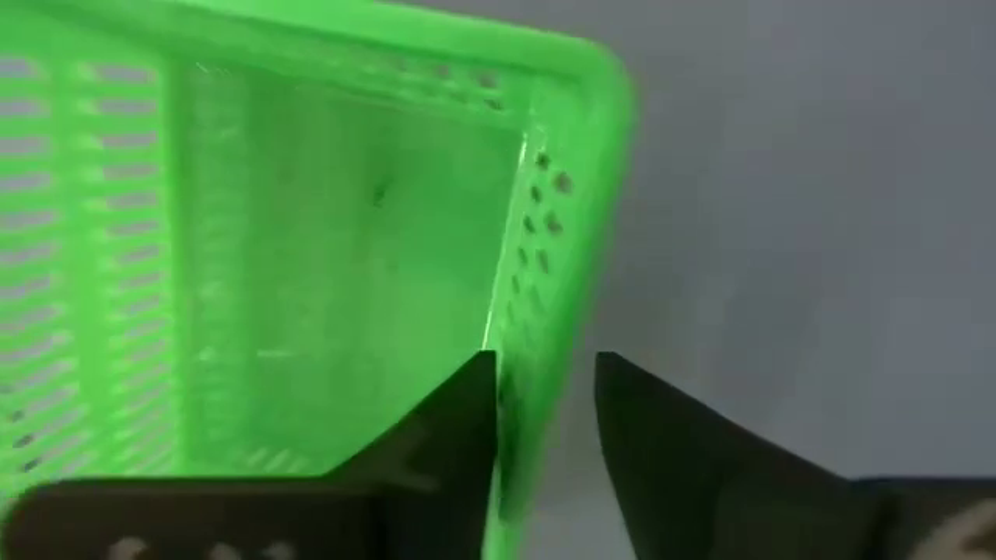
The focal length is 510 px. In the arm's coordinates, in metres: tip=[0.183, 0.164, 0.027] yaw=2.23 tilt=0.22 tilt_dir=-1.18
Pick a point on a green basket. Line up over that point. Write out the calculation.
Green basket: pixel (308, 173)
Spot straight below the gripper: (549, 372)
Gap right in the picture ~ -0.064 m
Gap up in the picture ~ 0.041 m
Picture right, in the arm's axes = (cos(yaw), sin(yaw)) = (cos(2.23), sin(2.23)) = (-0.612, 0.790)
Picture up, in the arm's axes = (-sin(yaw), cos(yaw)) = (-0.790, -0.612)
Move = gap right * picture right + gap up * picture up = -0.064 * (-0.612, 0.790) + 0.041 * (-0.790, -0.612) = (0.007, -0.076) m
New position = tip + move = (0.183, 0.164) + (0.007, -0.076) = (0.190, 0.088) m
Length of the move = sqrt(0.007**2 + (-0.076)**2) = 0.076 m
Already lined up (within 0.02 m)? 0.076 >= 0.02, so no
